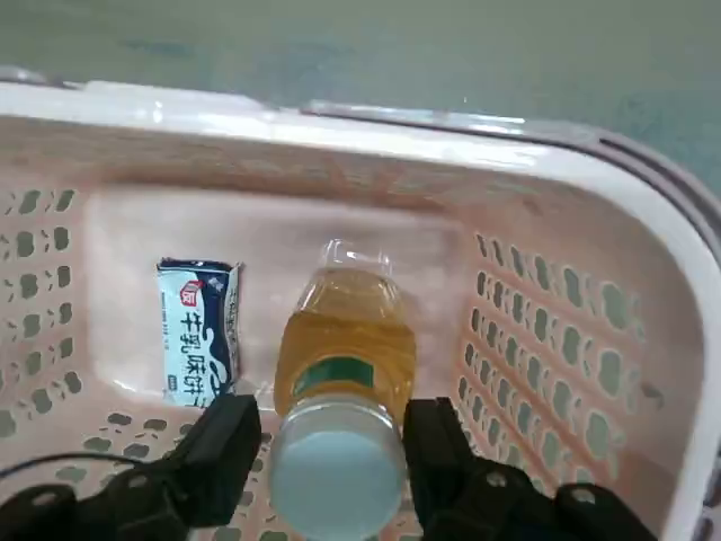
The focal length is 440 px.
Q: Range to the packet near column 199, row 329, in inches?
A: 10.1 in
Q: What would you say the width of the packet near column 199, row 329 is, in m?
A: 0.042 m
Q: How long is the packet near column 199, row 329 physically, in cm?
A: 8.9 cm
